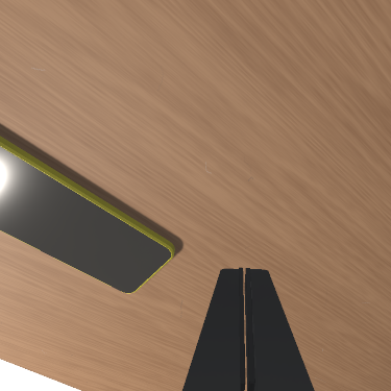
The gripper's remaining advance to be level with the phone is 11.7 cm.
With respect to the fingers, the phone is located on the left.
